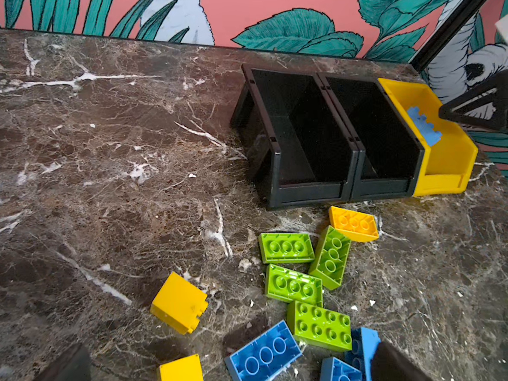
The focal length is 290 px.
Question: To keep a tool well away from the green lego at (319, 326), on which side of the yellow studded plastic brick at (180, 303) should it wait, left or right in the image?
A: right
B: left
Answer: B

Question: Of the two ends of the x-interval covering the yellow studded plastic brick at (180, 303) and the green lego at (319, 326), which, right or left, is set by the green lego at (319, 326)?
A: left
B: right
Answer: B

